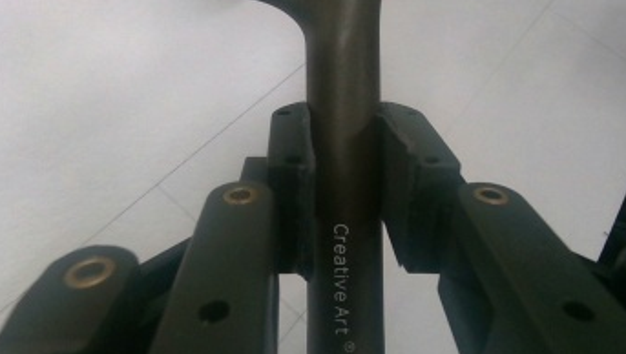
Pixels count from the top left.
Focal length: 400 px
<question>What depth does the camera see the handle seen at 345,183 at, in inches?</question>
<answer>3.7 in</answer>
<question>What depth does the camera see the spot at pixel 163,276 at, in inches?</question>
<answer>2.9 in</answer>
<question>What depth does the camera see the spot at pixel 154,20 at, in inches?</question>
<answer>9.2 in</answer>
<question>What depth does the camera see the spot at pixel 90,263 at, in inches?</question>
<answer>2.5 in</answer>
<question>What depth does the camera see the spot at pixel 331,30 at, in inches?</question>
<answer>3.6 in</answer>
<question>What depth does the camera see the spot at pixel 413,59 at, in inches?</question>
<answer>10.1 in</answer>
